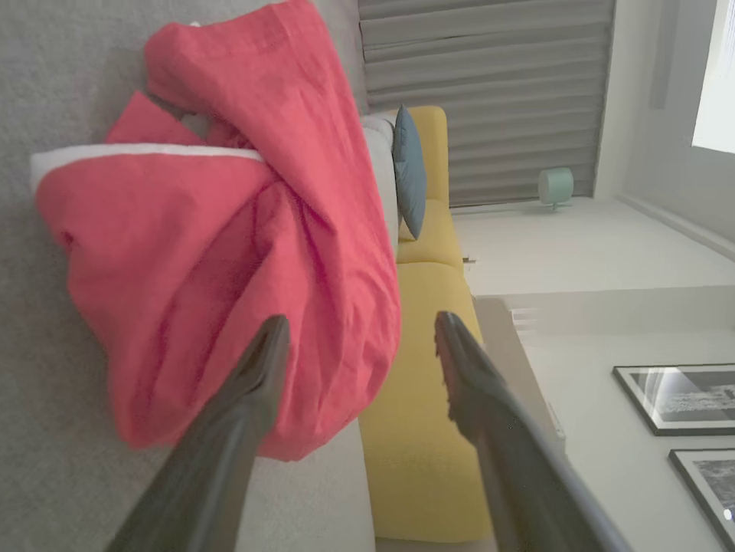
<question>How far from the camera would you say the spot at (x=562, y=333) is?
(1) 1.29 m (2) 3.44 m (3) 2.10 m</question>
<answer>(3)</answer>
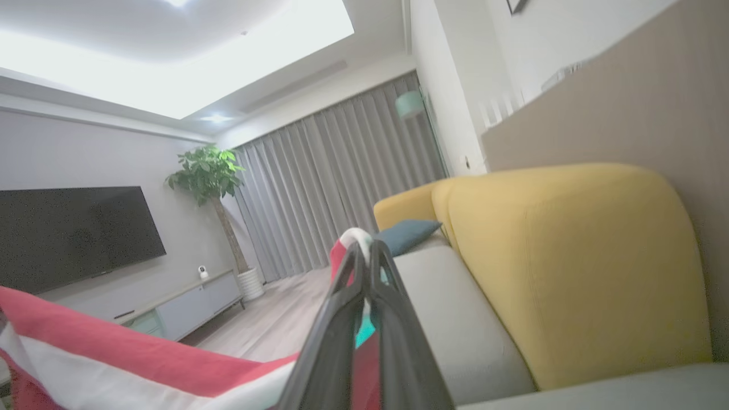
<question>How far from the camera would you say the spot at (x=225, y=160) is?
(1) 6.88 m (2) 3.43 m</question>
<answer>(2)</answer>
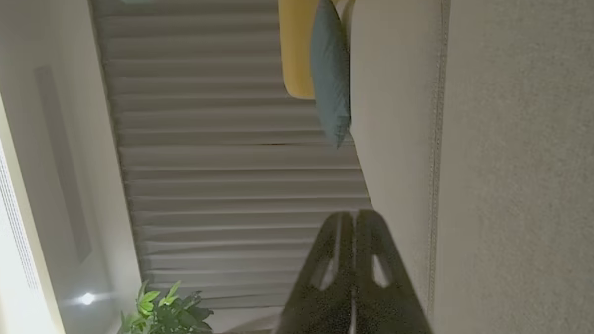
<question>How far from the camera would you say the spot at (x=33, y=164) is?
(1) 6.21 m (2) 1.12 m (3) 3.50 m (4) 1.98 m</question>
<answer>(3)</answer>
